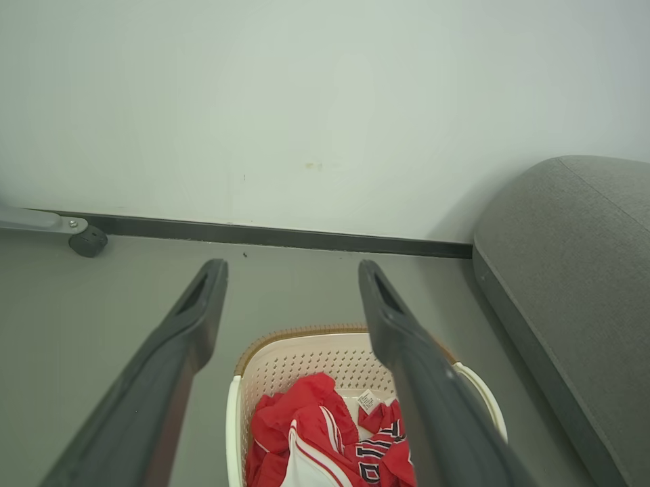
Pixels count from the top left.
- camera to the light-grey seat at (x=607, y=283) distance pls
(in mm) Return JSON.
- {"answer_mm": 468}
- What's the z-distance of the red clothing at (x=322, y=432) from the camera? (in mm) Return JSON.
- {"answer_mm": 400}
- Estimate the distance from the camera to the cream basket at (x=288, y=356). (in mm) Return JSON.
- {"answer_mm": 427}
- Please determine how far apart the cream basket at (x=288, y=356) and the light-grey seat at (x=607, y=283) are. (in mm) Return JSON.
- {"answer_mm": 443}
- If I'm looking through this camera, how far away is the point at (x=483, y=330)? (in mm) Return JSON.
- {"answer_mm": 685}
